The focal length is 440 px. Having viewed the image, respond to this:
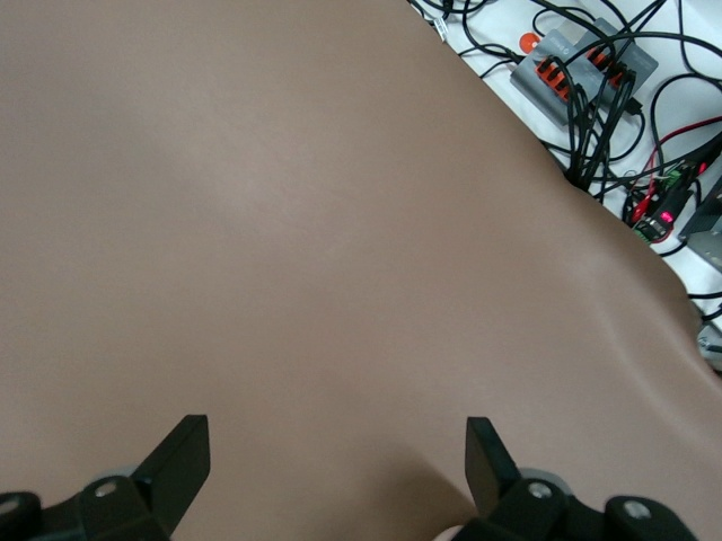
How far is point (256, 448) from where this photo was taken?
1.645ft

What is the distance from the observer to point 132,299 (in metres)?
0.50

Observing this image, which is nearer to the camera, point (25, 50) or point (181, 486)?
point (181, 486)

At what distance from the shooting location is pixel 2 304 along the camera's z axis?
1.615ft

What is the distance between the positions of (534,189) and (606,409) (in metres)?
0.28

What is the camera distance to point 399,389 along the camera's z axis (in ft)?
1.68

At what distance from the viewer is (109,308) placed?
0.50 meters

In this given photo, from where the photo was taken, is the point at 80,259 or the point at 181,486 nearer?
the point at 181,486

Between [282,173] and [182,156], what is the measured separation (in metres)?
0.12

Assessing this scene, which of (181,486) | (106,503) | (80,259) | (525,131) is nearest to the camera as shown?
(106,503)

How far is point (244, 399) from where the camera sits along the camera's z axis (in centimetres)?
50.3

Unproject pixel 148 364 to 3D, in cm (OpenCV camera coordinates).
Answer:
(-24.8, 10.3, 49.9)

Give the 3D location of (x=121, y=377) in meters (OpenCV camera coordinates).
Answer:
(-0.278, 0.116, 0.496)

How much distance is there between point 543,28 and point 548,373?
431 millimetres

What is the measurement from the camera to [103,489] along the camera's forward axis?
4.07 inches

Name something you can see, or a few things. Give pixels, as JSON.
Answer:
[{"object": "cables", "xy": [580, 92]}]

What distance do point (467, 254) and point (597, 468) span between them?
0.30 metres

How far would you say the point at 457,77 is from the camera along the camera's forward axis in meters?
0.53
